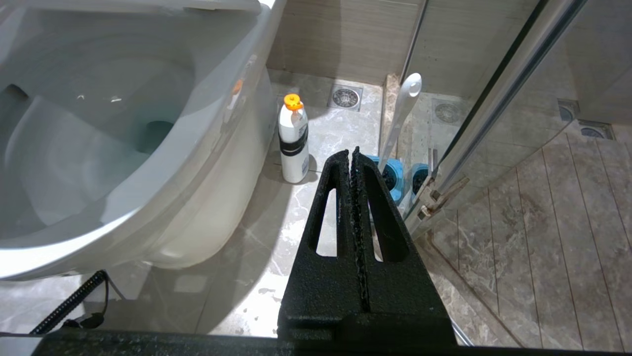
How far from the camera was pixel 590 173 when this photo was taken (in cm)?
72.3

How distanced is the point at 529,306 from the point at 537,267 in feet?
0.262

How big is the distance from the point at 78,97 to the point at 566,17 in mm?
638

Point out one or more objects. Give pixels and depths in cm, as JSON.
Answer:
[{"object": "white cleaner bottle", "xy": [293, 140], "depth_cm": 63.5}]

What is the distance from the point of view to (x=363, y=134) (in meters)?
0.829

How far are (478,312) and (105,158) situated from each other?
0.701 metres

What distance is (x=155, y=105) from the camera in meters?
0.583

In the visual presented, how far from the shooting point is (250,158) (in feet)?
2.176

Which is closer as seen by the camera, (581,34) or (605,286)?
(581,34)

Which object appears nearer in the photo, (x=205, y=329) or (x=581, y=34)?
(x=581, y=34)

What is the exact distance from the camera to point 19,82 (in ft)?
1.514

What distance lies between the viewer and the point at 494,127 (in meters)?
0.290

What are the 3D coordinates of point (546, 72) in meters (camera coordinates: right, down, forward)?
(0.173, -0.081, 0.242)

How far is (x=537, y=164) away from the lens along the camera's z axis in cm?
73.2

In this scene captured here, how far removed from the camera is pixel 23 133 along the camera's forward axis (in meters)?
0.470

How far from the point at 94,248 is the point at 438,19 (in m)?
0.766

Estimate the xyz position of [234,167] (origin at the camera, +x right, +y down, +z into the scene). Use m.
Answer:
(-0.158, -0.020, 0.599)

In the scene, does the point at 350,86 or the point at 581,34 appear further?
the point at 350,86
